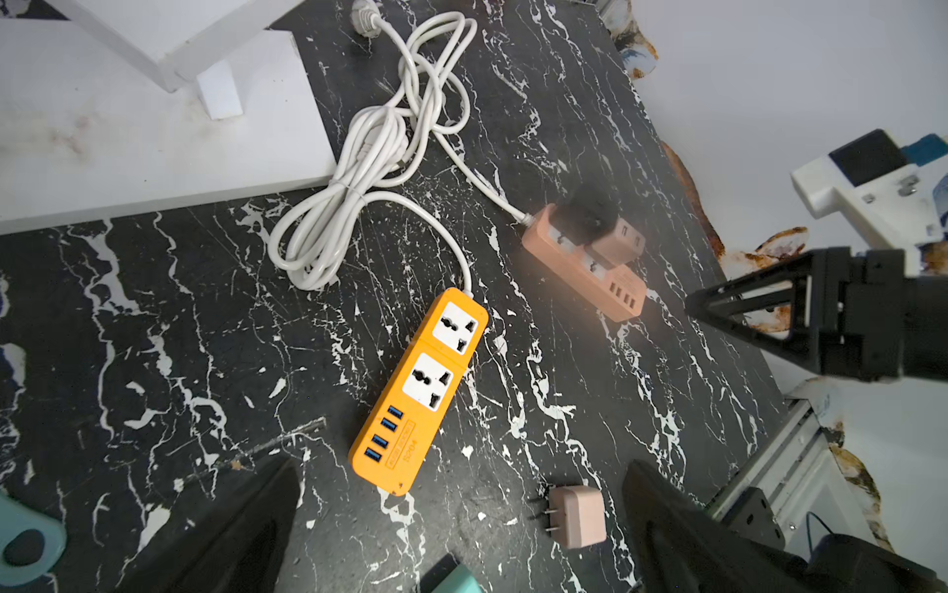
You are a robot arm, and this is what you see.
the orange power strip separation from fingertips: 173 millimetres
